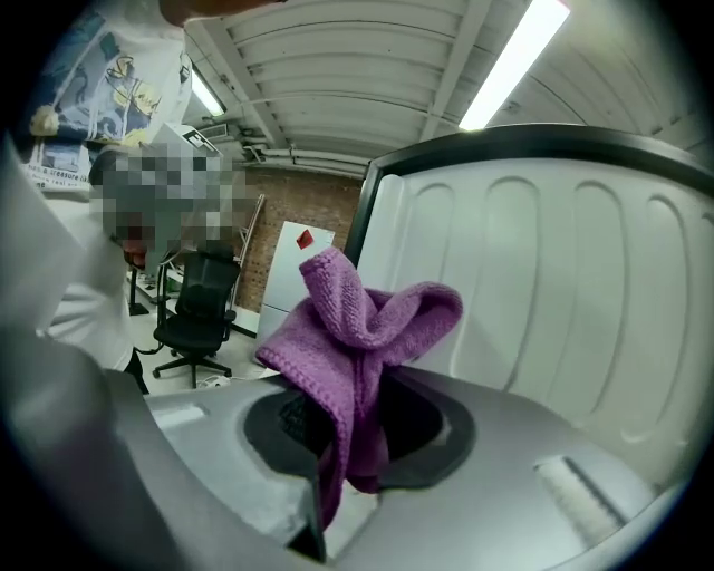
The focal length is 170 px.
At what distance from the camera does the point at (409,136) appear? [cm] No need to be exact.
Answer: Estimated at 133 cm.
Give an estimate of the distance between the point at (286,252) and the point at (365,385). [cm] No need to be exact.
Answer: 141 cm
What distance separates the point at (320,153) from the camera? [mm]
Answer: Depth: 1514 mm.
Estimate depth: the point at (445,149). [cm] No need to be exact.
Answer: Looks like 11 cm.
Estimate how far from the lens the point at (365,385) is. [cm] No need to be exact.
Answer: That's 9 cm.
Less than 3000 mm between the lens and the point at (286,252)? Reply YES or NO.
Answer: YES
